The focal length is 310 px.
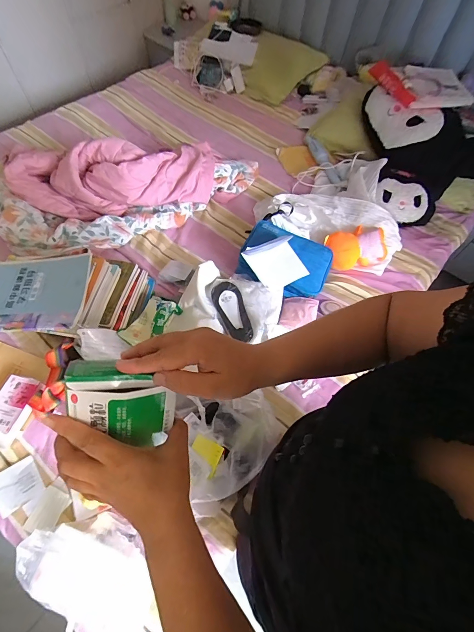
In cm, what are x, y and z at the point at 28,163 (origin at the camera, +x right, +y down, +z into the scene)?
(-71.7, -52.3, 106.5)

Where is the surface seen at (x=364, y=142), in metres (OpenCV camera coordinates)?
(0.528, -0.717, 1.284)

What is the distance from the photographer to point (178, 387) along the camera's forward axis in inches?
11.41

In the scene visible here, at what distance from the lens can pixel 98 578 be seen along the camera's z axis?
644mm

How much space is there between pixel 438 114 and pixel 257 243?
2.677 ft

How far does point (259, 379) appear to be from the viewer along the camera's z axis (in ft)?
1.000

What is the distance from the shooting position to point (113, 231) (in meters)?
1.039

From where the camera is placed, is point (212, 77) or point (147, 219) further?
point (212, 77)

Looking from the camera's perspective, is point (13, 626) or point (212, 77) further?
point (212, 77)

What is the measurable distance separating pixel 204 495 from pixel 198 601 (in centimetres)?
30.5

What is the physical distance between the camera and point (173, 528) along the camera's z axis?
279 mm

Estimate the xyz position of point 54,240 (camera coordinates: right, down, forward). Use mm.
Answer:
(-585, -241, 991)

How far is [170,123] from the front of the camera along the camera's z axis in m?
1.522

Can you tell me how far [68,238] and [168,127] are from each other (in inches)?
33.53

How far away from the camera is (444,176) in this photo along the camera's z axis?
1.137 m

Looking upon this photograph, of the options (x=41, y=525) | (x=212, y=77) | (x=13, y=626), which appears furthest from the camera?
(x=212, y=77)

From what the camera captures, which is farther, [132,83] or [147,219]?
[132,83]

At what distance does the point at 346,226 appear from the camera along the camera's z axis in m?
1.068

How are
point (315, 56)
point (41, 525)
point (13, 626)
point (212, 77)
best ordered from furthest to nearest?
point (212, 77)
point (315, 56)
point (13, 626)
point (41, 525)

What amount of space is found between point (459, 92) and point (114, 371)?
4.955ft

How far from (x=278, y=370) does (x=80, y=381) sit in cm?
18.6

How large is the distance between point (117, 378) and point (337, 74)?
5.871ft

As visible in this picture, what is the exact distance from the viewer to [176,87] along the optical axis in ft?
5.518
